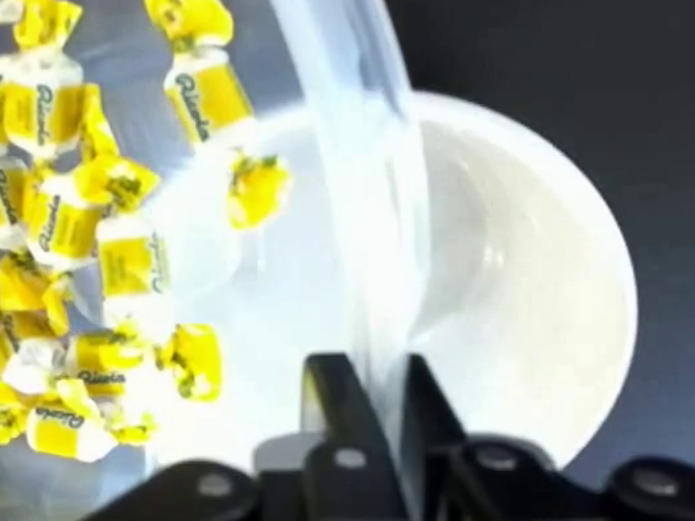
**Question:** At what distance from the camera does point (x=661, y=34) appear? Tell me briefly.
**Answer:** Somewhere near 340 mm.

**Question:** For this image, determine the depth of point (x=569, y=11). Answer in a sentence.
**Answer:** The camera is 335 mm from point (x=569, y=11).

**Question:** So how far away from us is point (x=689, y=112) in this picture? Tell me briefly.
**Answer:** Depth: 352 mm.

